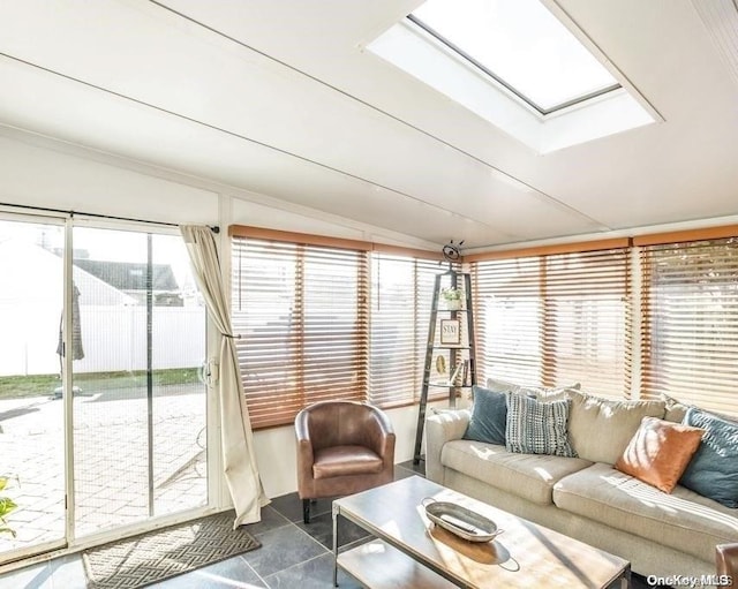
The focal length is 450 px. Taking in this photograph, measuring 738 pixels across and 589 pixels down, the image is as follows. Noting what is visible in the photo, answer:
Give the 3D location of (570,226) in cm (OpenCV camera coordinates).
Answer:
(166, -56, 374)

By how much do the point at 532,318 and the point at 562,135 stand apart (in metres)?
2.28

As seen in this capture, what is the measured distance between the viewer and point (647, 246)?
138 inches

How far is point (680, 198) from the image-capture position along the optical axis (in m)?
2.89

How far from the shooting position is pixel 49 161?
272 centimetres

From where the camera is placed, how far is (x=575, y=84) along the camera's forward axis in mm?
2090

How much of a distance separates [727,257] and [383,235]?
8.65ft

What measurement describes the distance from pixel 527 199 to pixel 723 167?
3.57 feet

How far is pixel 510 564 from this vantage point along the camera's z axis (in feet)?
6.25

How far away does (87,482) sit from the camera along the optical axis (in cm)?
289

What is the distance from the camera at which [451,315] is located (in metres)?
4.59

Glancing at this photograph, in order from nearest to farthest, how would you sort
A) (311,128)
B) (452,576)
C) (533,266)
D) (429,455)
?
(452,576) → (311,128) → (429,455) → (533,266)

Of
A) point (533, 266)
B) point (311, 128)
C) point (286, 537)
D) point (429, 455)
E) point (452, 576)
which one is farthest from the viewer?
point (533, 266)

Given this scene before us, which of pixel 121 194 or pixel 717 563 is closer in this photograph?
pixel 717 563

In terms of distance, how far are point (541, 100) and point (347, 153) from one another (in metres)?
1.05

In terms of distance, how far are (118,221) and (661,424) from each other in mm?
3653

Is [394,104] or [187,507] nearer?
[394,104]

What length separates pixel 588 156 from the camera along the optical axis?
95.0 inches

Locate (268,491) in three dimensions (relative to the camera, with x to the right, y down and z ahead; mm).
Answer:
(-788, 1540, 3547)

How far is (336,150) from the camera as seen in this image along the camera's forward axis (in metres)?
2.58

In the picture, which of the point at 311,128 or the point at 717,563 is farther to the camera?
the point at 311,128

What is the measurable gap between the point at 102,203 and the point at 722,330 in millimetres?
4223

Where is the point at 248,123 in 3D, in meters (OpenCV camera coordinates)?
(-0.62, -0.88, 2.33)
